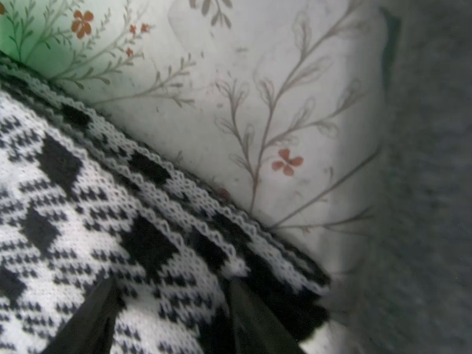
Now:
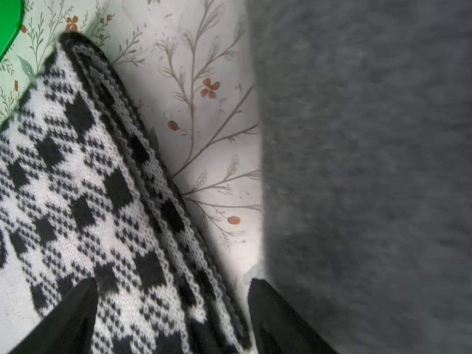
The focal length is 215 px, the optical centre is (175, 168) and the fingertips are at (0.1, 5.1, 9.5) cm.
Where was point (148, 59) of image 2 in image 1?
[201, 102]
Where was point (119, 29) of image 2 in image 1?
[159, 49]
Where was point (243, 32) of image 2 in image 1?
[353, 102]
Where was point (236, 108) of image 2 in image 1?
[320, 195]
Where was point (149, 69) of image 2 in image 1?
[199, 116]
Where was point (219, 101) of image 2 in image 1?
[298, 181]
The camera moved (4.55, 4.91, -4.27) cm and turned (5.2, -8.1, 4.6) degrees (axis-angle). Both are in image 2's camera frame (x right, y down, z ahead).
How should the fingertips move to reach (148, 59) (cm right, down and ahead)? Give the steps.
Same point in image 1: (201, 102)
Lens distortion: small
Without the rotation = (201, 102) rotated by (-5.2, 8.1, -4.6) degrees = (227, 118)
Shift in x = 227 - 148 = 79 px
Pixels from centre = 227 - 175 = 52 px
Depth = (focal length * move right - pixels from centre * move ahead) / shift = (215 * 4.55 - 52 * (-4.27)) / 79 = (978.25 - (-222.04)) / 79 = 1200.29 / 79 = 15.2 cm
Right of the camera ~ -1.9 cm
Down from the camera ~ -7.2 cm
From the fingertips = (right, down, depth) - fingertips = (-1.9, -7.2, 15.2) - (0.1, 5.1, 9.5) = (-2.0, -12.3, 5.7) cm
Would closing now pinch that exact spot? no
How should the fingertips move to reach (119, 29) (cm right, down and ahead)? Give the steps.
Same point in image 1: (159, 49)
Lens distortion: small
Without the rotation = (159, 49) rotated by (-5.2, 8.1, -4.6) degrees = (181, 74)
Shift in x = 181 - 119 = 62 px
Pixels from centre = 181 - 175 = 6 px
Depth = (focal length * move right - pixels from centre * move ahead) / shift = (215 * 4.55 - 6 * (-4.27)) / 62 = (978.25 - (-25.62)) / 62 = 1003.87 / 62 = 16.2 cm
Right of the camera ~ -4.2 cm
Down from the camera ~ -9.8 cm
From the fingertips = (right, down, depth) - fingertips = (-4.2, -9.8, 16.2) - (0.1, 5.1, 9.5) = (-4.3, -14.9, 6.7) cm
Would closing now pinch that exact spot? no
